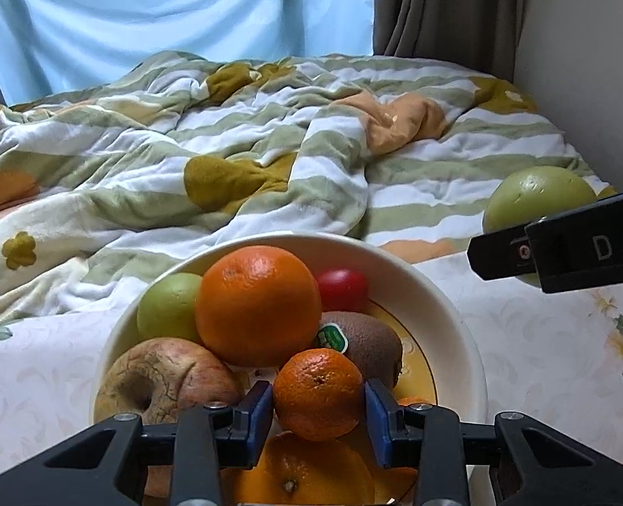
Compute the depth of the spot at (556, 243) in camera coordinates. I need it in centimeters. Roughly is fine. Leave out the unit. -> 9
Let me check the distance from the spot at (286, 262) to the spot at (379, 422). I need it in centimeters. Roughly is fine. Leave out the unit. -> 9
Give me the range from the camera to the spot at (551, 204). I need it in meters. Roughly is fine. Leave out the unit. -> 0.14
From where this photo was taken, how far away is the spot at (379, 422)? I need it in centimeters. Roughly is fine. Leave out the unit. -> 11
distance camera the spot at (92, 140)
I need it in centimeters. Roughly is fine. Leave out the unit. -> 72
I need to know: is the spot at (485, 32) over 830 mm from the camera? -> Yes.
